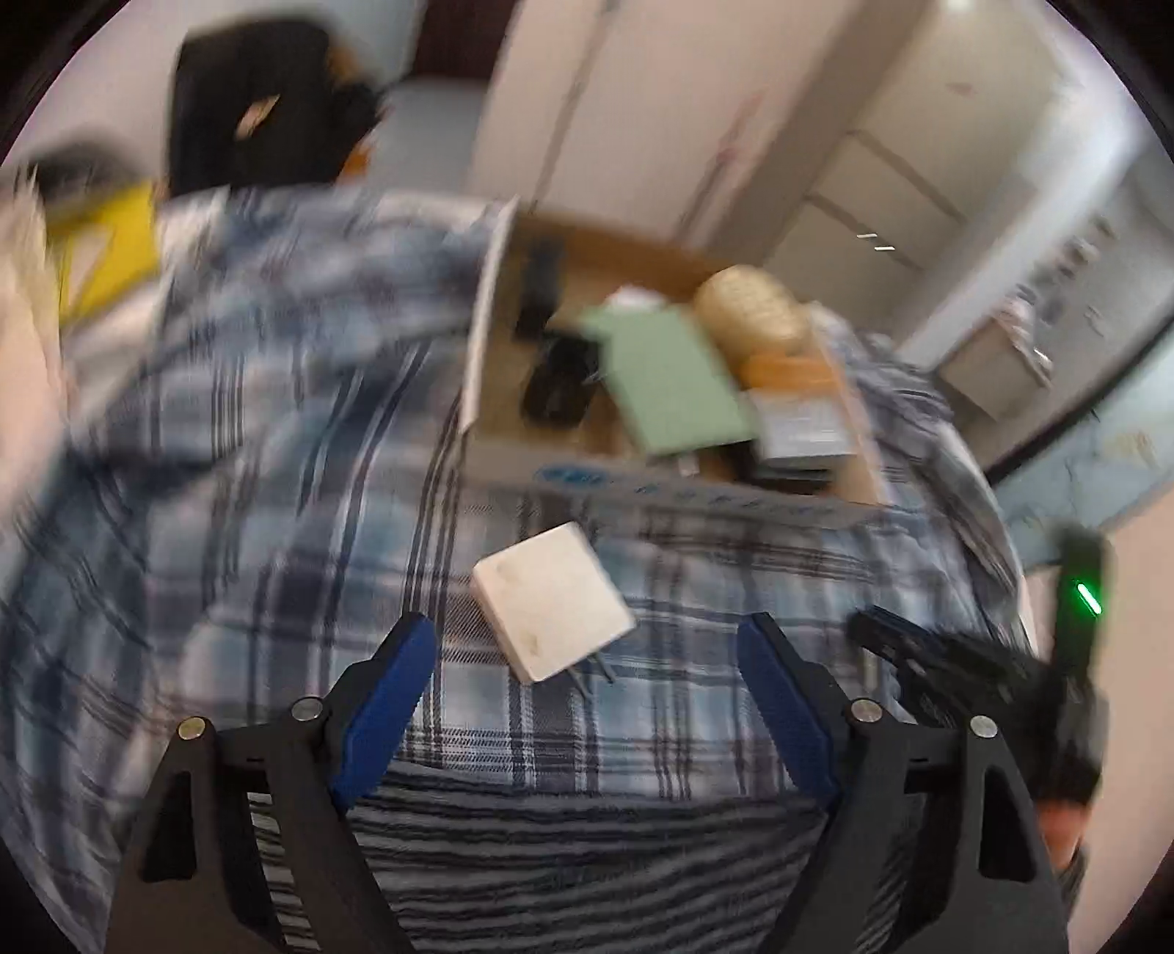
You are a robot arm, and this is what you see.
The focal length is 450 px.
Q: Tell me how far into the scene the white block @ <552, 607> sits, measured from the camera.
(A) 10.2 centimeters
(B) 15.9 centimeters
A: (B) 15.9 centimeters
Q: dist the plaid cloth @ <271, 494> to the cardboard box @ <577, 465>?
(A) 5.8 centimeters
(B) 2.7 centimeters
(C) 12.5 centimeters
A: (C) 12.5 centimeters
Q: How wide does the white block @ <552, 607> measure?
(A) 1.1 centimeters
(B) 4.7 centimeters
(C) 2.3 centimeters
(D) 0.6 centimeters
A: (B) 4.7 centimeters
